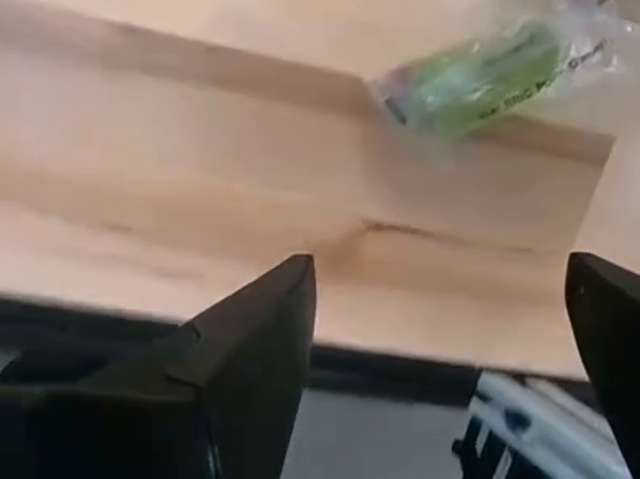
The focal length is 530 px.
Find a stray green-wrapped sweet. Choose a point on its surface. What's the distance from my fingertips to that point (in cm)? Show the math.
Where the fingertips would meet: at (449, 276), depth ≈ 10.9 cm
Stray green-wrapped sweet: at (450, 92), depth ≈ 16.2 cm
Forward = object depth − fingertip depth = 16.2 − 10.9 = 5.3 cm
Right of the fingertips ≈ 0.6 cm
Down from the fingertips ≈ -4.7 cm
Distance = √(forward² + right² + down²) = √(5.3² + 0.6² + (-4.7)²) = 7.1 cm
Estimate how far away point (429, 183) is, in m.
0.174
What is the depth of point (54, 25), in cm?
14.5
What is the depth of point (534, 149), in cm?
17.2
